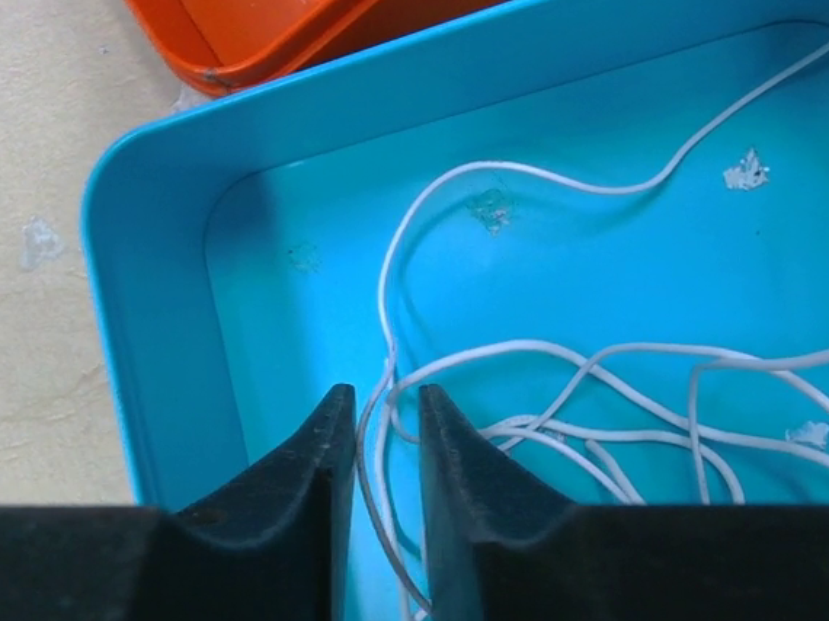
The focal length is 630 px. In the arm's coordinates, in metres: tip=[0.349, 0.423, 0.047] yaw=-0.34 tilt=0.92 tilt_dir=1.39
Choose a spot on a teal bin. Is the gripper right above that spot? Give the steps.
Teal bin: at (250, 195)
Where the gripper would land: (409, 384)
Offset right in the picture ≈ -0.047 m
Offset up in the picture ≈ 0.055 m
Picture right, in the arm's axes = (cos(yaw), sin(yaw)) = (cos(-0.34), sin(-0.34)) = (0.943, -0.333)
Picture up, in the arm's axes = (-sin(yaw), cos(yaw)) = (0.333, 0.943)
Move = offset right * picture right + offset up * picture up = -0.047 * (0.943, -0.333) + 0.055 * (0.333, 0.943) = (-0.026, 0.068) m
Goal = tip + move = (0.349, 0.423) + (-0.026, 0.068) = (0.323, 0.491) m
Length of the move = sqrt((-0.026)^2 + 0.068^2) = 0.073 m
Lined up (within 0.02 m)? 0.073 >= 0.02, so no
